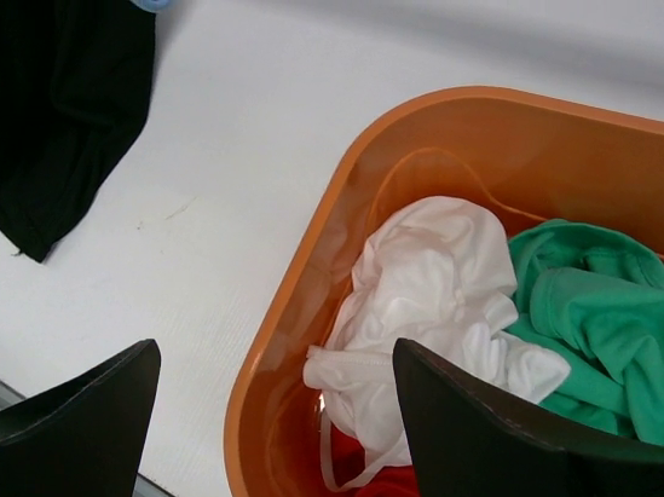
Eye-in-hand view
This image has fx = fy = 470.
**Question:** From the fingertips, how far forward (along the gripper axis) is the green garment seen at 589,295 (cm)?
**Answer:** around 6.8 centimetres

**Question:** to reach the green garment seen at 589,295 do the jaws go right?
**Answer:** yes

